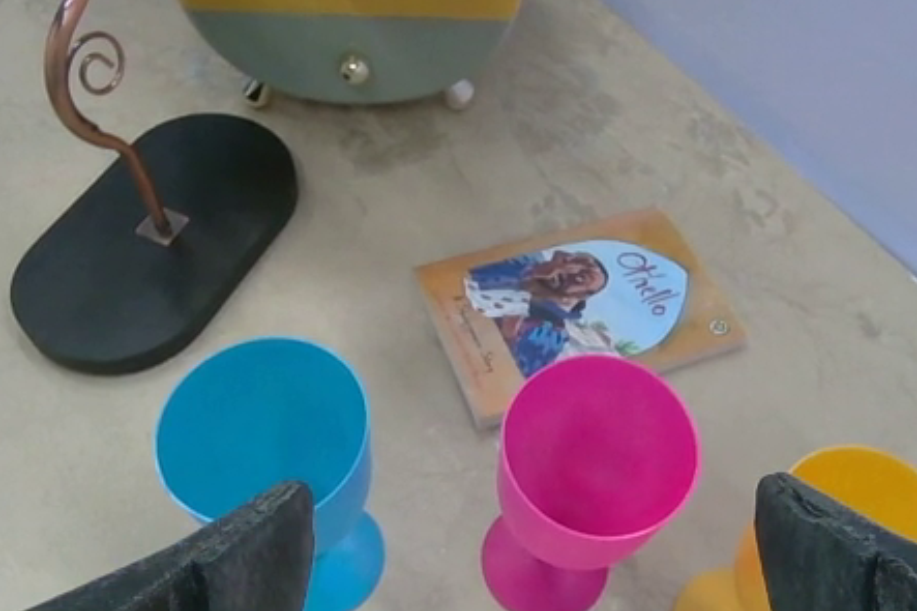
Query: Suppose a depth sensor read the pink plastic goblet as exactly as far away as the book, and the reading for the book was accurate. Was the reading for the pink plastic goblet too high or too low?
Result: Too high.
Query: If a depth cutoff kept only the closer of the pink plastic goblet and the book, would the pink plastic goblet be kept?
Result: Yes.
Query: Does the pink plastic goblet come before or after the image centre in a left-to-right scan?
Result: After.
